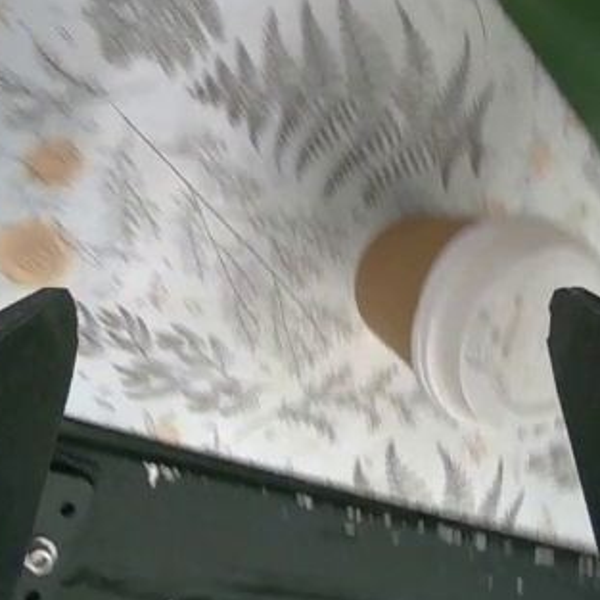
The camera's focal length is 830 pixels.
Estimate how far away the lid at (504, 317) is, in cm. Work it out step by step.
True size ≈ 8.2 cm
Endpoints: (462, 419), (544, 223)
Size in the image = √((544 − 462)² + (419 − 223)²) = 212 px
Distance = focal length × true size ÷ size in the image = 830 × 8.2 ÷ 212 = 32.1 cm
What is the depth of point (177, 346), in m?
0.371
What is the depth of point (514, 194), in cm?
43.5
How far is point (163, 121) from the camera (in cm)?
35.7
